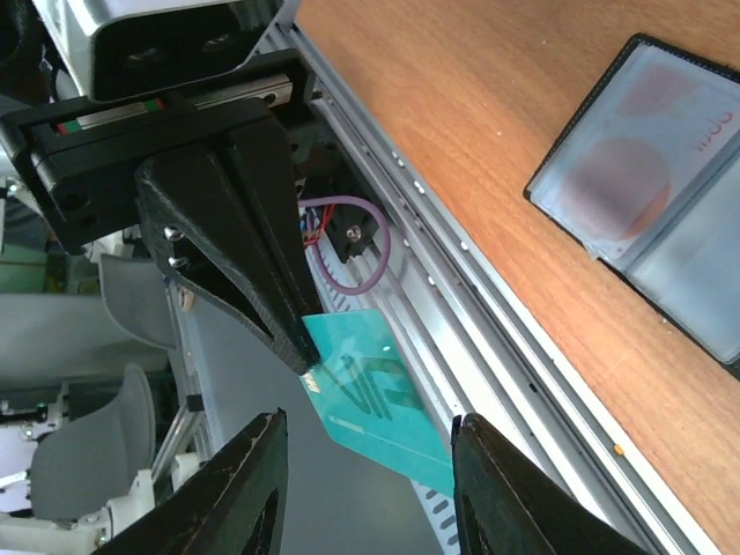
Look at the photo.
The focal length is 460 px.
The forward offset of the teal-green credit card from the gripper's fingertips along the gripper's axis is 31 mm.
